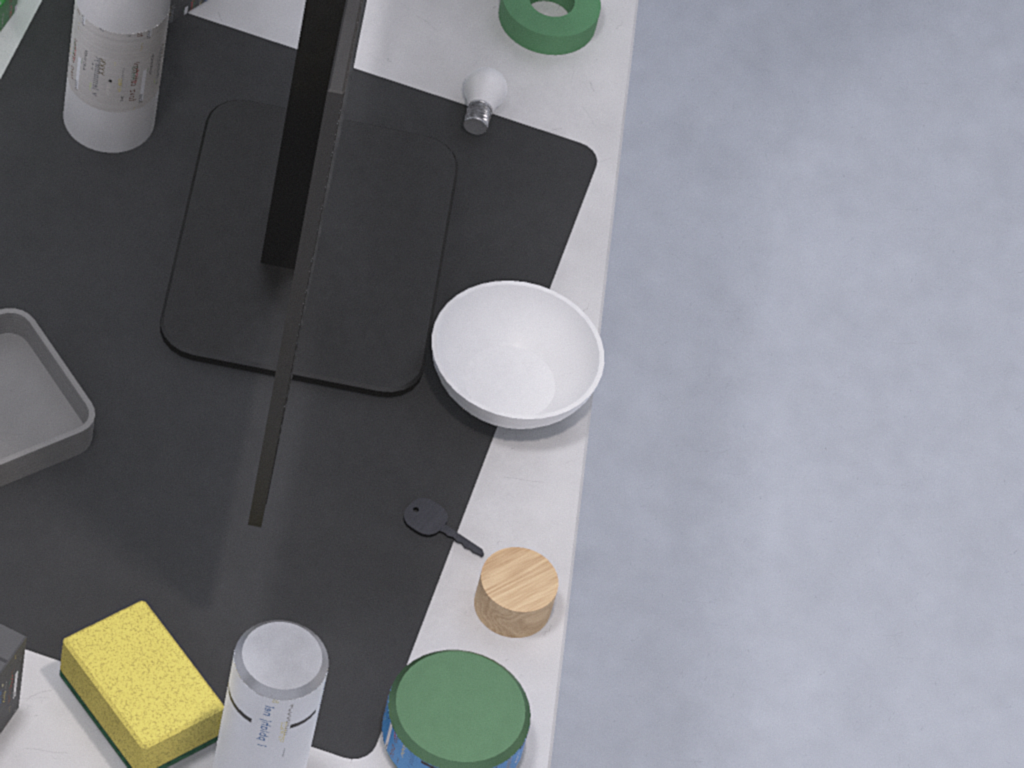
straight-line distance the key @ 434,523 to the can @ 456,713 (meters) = 0.16
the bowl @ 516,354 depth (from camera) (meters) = 2.49
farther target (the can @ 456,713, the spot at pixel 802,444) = spot at pixel 802,444
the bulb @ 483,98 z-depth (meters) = 2.59
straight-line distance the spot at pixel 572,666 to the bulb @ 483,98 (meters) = 0.71
